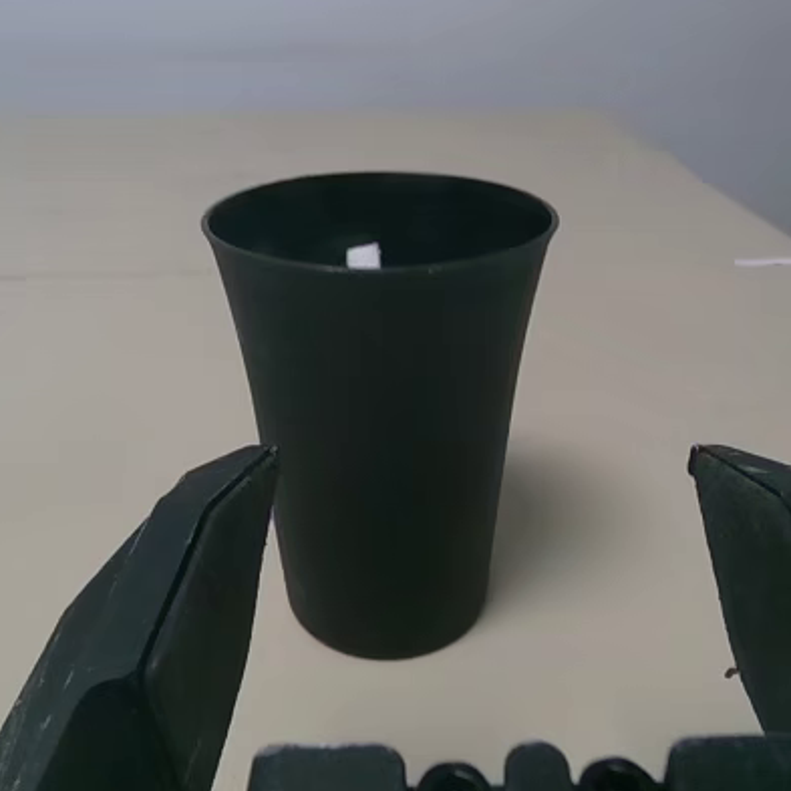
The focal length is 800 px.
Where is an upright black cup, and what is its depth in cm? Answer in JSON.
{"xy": [377, 411], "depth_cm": 17.7}
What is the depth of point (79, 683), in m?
0.074
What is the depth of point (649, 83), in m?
1.147
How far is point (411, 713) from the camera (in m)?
0.204
